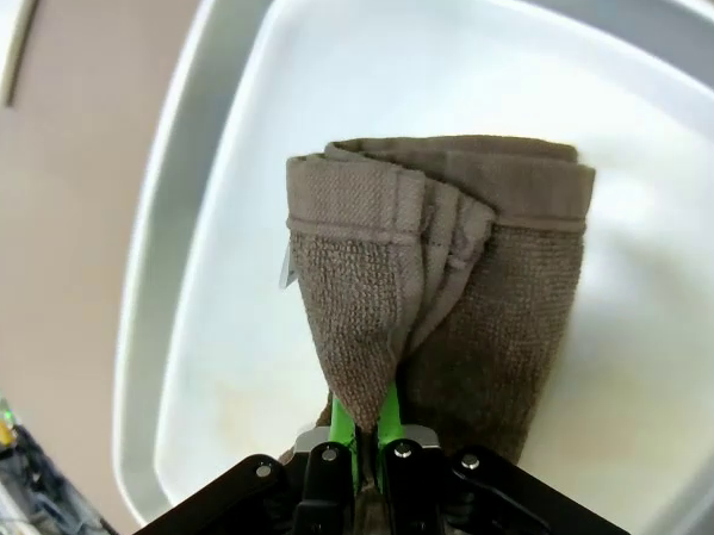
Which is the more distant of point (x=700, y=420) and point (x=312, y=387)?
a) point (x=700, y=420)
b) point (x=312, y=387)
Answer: b) point (x=312, y=387)
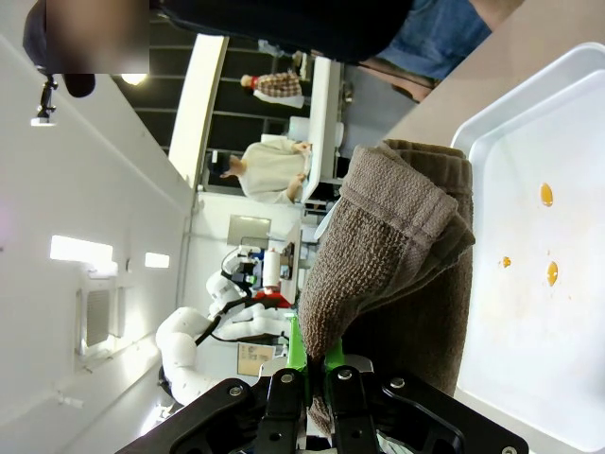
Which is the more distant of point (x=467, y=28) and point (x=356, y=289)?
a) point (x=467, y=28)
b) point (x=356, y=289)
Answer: a) point (x=467, y=28)
